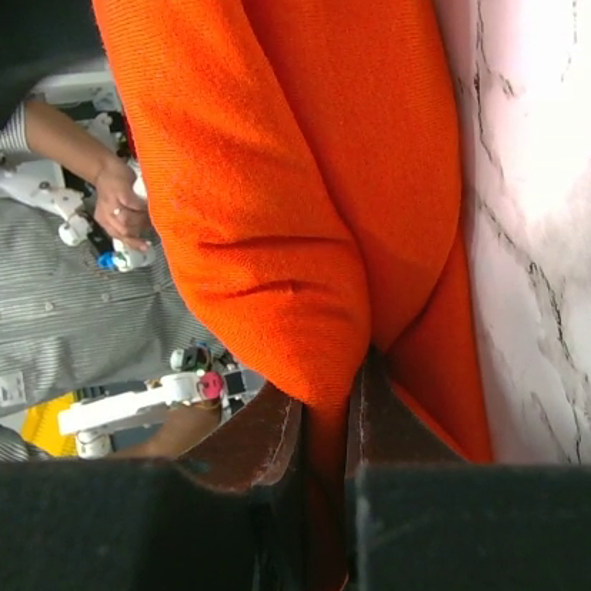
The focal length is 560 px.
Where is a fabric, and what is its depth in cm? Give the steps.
Pixel: (280, 69)
Edge pixels: (174, 275), (457, 219)
Size in the image = sqrt((457 - 174)**2 + (275 - 219)**2) = 288 px
Physical size ~ 5.9 cm
Distance from the camera = focal length * physical size / size in the image = 560 * 5.9 / 288 = 11.5 cm
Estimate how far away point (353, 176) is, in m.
0.113
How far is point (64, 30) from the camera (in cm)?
17.2
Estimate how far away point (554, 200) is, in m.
0.094
